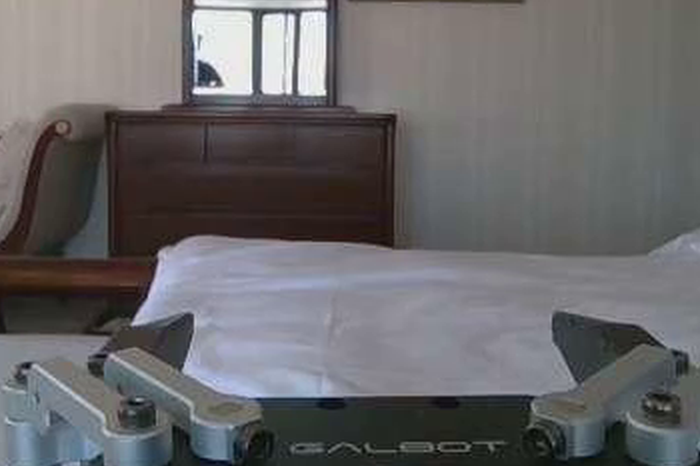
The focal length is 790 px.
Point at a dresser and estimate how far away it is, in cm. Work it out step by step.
Pixel: (245, 173)
Edge pixels: (110, 183), (393, 176)
Apparent size = √((393 - 110)² + (183 - 176)²) = 283 px
Physical size ≈ 113.1 cm
Depth = focal length × physical size / apparent size = 790 × 113.1 / 283 = 315.7 cm
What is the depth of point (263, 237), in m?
3.14
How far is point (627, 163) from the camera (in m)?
3.64
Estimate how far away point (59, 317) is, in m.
3.20
